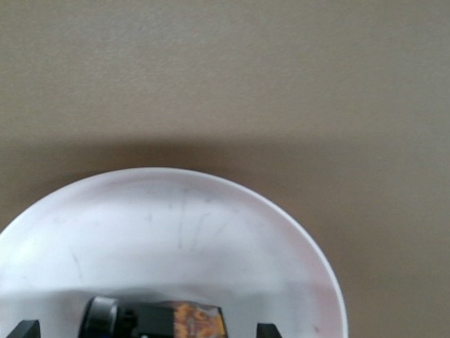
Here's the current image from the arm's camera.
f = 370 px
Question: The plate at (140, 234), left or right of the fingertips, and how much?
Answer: 0.6 cm left

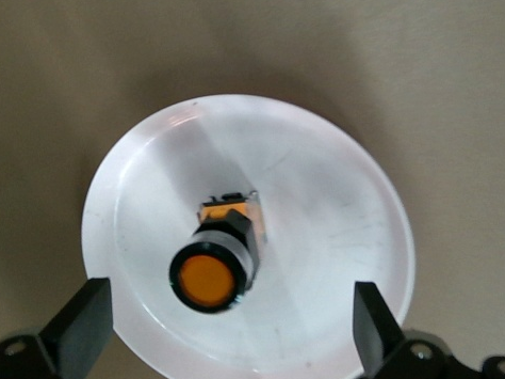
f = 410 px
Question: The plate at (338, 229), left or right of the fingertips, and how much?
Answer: 5.3 cm right

